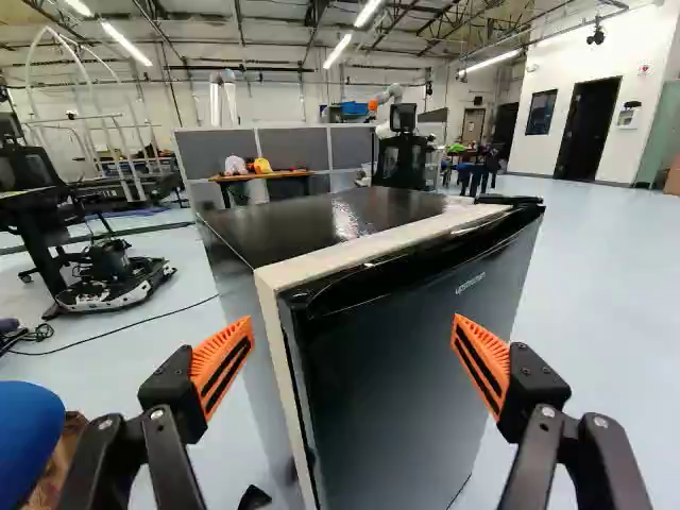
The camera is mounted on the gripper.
Question: How far from the camera would you say the fridge at column 414, row 371 is?
Answer: About 1.0 feet

Question: What distance separates the surface at column 591, row 57 from the camera?
Answer: About 15.7 feet

Question: Give the depth of the surface at column 571, row 164 relative to the camera.
Answer: About 18.3 feet

Question: What's the camera depth reading for the surface at column 580, row 38?
Answer: About 15.9 feet

Question: Could you work out the distance between the surface at column 591, row 57 and the fridge at column 414, row 371?
Answer: About 25.4 feet

Question: What distance is there between the surface at column 488, row 200 and the surface at column 234, row 387?
Answer: About 3.8 feet

Question: Check if the surface at column 318, row 164 is closer to camera than the surface at column 234, row 387. (yes/no)
Answer: No

Question: Tell me the distance between the camera and the surface at column 616, row 124.
Answer: About 15.4 feet

